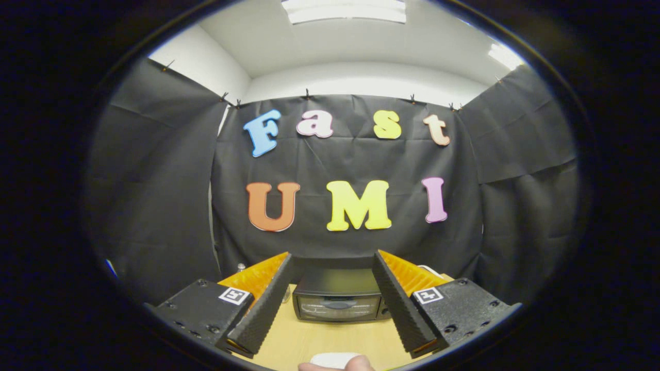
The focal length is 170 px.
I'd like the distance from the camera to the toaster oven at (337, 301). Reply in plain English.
The camera is separated from the toaster oven at (337, 301) by 39.8cm.
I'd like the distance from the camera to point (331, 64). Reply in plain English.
The camera is separated from point (331, 64) by 150.9cm.
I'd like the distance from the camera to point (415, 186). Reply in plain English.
The camera is separated from point (415, 186) by 90.5cm.
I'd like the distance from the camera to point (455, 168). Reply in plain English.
The camera is separated from point (455, 168) by 92.1cm.
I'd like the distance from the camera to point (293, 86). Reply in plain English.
The camera is separated from point (293, 86) by 145.8cm.
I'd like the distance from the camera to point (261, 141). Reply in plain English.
The camera is separated from point (261, 141) by 94.6cm.
